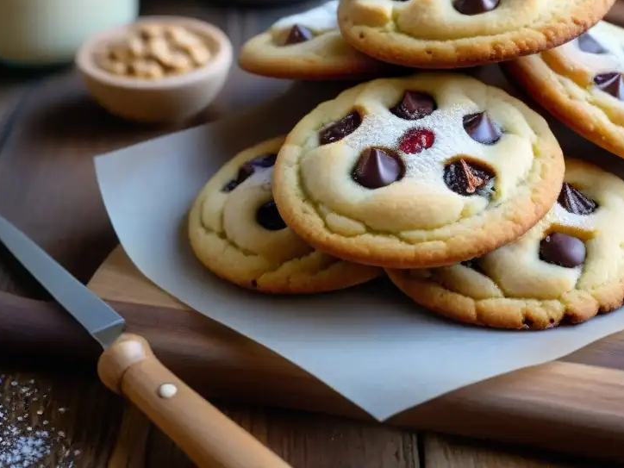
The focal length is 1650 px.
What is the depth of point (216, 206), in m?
0.474
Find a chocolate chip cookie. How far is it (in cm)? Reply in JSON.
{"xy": [416, 171], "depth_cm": 44.4}
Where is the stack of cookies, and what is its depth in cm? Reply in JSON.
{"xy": [464, 139], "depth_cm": 45.2}
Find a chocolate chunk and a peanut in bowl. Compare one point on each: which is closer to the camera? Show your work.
Chocolate chunk: at (250, 170), depth ~ 48.2 cm
Peanut in bowl: at (156, 68), depth ~ 54.7 cm
Comparison: 48.2 < 54.7
Closer: chocolate chunk
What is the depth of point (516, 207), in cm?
43.7
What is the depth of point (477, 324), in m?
0.439
